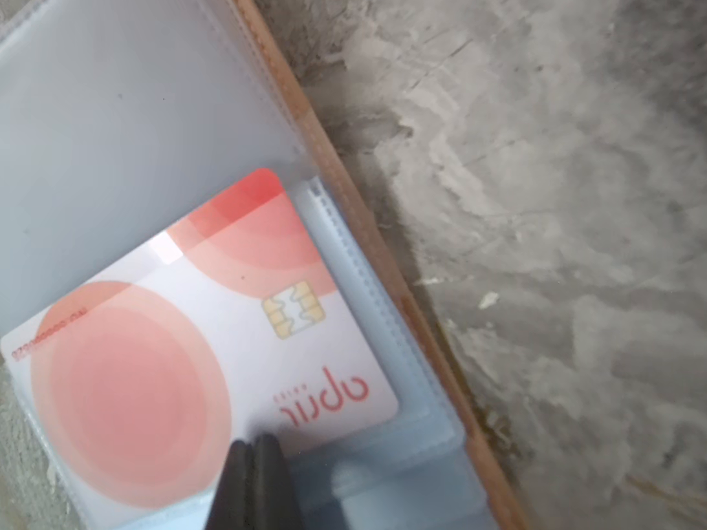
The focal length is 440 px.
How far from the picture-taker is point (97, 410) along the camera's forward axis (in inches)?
3.84

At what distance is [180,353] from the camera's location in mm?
92

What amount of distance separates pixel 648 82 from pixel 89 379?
0.129 meters

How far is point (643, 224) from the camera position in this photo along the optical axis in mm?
92

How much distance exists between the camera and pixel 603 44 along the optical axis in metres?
0.092

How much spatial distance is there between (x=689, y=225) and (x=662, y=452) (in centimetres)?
3.7

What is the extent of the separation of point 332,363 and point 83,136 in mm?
66

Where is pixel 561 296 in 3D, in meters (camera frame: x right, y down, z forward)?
(0.038, 0.005, 0.094)

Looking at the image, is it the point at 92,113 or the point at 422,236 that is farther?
the point at 422,236

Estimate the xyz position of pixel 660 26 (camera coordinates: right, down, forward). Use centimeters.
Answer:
(5.4, -4.1, 9.0)

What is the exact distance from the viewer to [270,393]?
0.093m

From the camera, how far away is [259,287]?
0.289 ft

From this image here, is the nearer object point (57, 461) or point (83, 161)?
point (83, 161)

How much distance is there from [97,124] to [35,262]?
0.038 metres

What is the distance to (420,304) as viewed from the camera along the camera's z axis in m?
0.099

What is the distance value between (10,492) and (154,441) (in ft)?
0.242

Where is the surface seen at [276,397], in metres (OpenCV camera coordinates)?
(-0.017, 0.026, 0.093)

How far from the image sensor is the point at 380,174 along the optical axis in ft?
0.329

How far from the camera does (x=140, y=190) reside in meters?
0.086

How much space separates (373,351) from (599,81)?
6.5 centimetres
